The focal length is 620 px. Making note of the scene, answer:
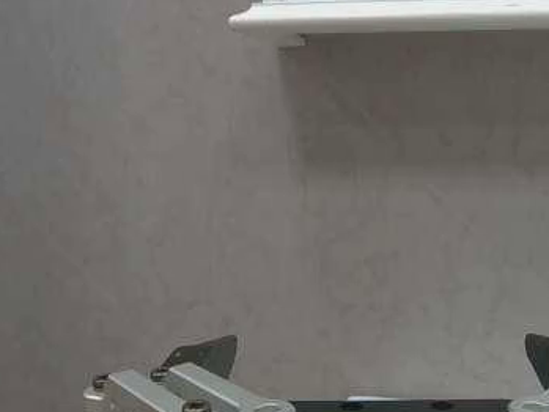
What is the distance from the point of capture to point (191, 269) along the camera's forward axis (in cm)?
69.0

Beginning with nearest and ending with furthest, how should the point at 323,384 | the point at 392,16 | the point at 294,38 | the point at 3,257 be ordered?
1. the point at 392,16
2. the point at 294,38
3. the point at 323,384
4. the point at 3,257

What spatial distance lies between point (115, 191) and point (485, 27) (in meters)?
0.43

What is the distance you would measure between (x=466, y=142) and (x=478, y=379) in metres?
0.24

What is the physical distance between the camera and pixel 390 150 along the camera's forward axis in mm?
604

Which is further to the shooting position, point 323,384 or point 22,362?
point 22,362

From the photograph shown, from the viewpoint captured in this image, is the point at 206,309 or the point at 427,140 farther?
the point at 206,309

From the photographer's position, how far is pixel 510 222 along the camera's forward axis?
57.7 centimetres

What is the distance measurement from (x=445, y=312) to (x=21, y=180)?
0.50 m

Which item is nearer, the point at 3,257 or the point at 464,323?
the point at 464,323

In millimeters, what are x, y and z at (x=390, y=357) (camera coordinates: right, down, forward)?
(123, 159, 635)

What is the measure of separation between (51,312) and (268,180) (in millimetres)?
312

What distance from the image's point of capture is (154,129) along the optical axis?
678 millimetres

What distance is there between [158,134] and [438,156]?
0.978ft

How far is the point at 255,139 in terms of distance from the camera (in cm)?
64.6

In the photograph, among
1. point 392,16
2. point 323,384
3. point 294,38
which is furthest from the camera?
point 323,384

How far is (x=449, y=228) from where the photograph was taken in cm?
59.7

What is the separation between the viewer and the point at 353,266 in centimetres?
63.4

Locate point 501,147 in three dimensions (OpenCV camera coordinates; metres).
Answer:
(0.218, -0.057, 0.570)

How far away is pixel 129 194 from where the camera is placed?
699mm

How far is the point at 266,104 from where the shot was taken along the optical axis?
63.6cm

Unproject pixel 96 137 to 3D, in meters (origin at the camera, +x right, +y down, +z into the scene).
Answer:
(-0.192, -0.075, 0.700)

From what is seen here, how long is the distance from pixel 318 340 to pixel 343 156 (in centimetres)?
19.9
